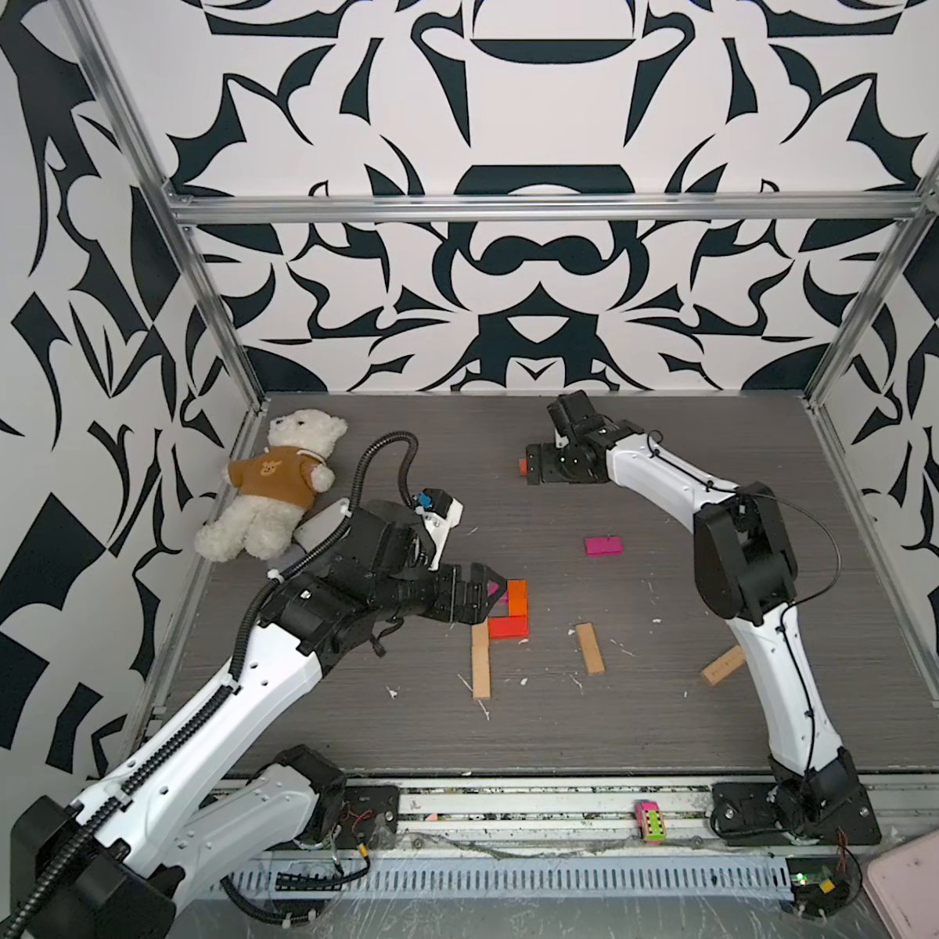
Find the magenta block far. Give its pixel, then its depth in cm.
(595, 545), 100.0 cm
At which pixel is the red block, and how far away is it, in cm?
(513, 627), 91.3 cm
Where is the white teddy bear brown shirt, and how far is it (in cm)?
(275, 486), 99.6 cm
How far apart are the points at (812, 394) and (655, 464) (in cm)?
72.7
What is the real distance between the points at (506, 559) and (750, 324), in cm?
65.8
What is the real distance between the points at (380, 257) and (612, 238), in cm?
40.1
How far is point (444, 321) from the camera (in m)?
1.142
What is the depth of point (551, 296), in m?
1.103
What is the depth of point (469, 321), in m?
1.140
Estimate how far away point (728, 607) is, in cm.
62.4
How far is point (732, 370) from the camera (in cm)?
124.0
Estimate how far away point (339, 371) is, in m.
1.231
